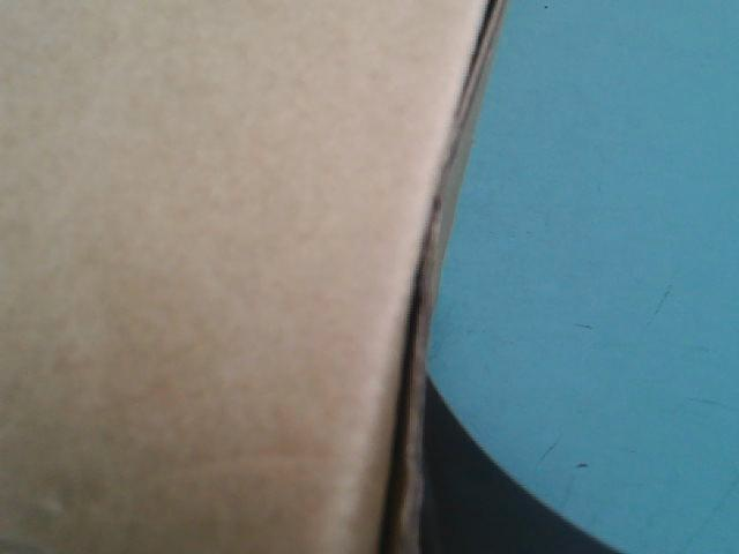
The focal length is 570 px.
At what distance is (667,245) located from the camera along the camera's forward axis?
250 millimetres

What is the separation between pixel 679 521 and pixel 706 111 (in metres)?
0.178

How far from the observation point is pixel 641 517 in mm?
220

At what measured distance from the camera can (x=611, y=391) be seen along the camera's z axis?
0.769 ft

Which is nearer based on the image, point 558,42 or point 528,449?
point 528,449

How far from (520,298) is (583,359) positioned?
35 millimetres

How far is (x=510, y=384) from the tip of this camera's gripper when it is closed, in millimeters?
132

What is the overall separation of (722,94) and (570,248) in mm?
105

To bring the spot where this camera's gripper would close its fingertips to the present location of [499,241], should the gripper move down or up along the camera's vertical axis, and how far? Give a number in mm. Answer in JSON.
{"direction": "up", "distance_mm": 36}

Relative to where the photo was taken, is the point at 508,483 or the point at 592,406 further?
the point at 592,406

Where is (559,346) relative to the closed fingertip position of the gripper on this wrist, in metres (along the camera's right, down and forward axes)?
(0.079, 0.009, 0.119)

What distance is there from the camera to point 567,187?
0.261m

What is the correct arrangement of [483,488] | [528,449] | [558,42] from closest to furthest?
[483,488], [528,449], [558,42]

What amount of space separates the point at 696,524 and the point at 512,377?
8.5 centimetres

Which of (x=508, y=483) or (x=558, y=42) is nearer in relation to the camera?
(x=508, y=483)

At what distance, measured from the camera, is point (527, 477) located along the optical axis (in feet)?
0.745

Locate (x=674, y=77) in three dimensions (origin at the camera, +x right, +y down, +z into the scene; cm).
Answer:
(14.5, -8.2, 27.2)

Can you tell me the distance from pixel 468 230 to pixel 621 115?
9.1 cm

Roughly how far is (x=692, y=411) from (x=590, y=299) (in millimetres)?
57

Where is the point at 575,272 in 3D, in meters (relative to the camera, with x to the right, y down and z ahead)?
(0.090, 0.010, 0.250)

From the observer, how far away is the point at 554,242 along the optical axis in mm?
254

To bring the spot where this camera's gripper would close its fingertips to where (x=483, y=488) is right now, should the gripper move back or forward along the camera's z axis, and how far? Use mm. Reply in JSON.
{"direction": "back", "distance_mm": 48}

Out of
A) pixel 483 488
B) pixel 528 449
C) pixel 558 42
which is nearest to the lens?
pixel 483 488

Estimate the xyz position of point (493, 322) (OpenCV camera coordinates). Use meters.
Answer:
(0.054, 0.031, 0.246)

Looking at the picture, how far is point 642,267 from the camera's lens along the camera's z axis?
0.248m

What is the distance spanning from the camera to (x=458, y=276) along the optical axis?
254 mm

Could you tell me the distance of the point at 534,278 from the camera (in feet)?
0.822
